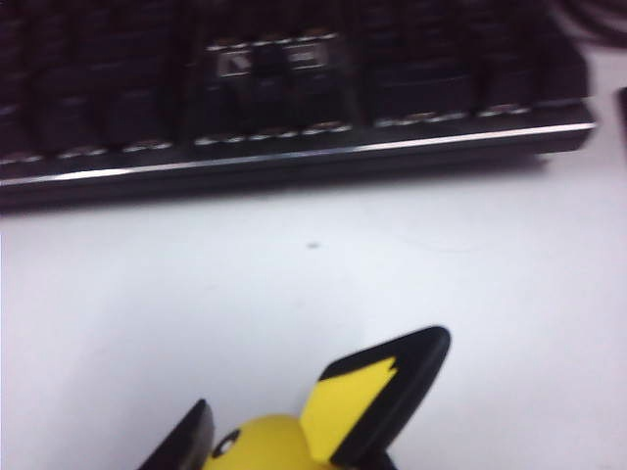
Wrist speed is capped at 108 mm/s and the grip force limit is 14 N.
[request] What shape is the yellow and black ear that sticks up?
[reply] Long, tapering to a rounded tip
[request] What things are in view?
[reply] A black keyboard, a yellow and black toy, and a white tabletop
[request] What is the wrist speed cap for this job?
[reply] The wrist speed is capped at 108 mm/s.
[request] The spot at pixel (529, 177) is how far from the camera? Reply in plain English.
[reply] It's roughly 17.9 centimetres from the lens.
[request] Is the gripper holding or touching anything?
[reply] No gripper can be clearly made out, so nothing can be seen being held.
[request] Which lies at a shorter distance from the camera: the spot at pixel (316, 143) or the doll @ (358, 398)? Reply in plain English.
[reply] The doll @ (358, 398), I think.
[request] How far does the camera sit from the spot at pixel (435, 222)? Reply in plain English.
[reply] The spot at pixel (435, 222) sits about 16.6 centimetres away.
